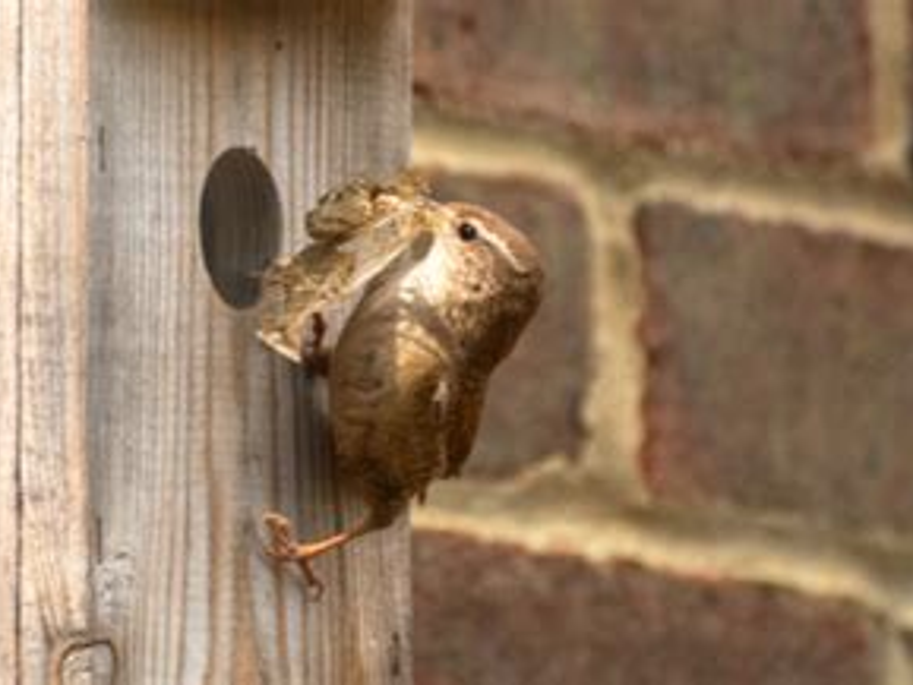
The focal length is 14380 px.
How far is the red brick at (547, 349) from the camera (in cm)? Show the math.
Edge pixels: (507, 178), (536, 463)
Real size ≈ 5.1 cm
Size in the image = √((536 − 507)² + (463 − 178)²) = 286 px
Distance from the camera = focal length × real size / size in the image = 14380 × 5.1 / 286 = 256.4 cm
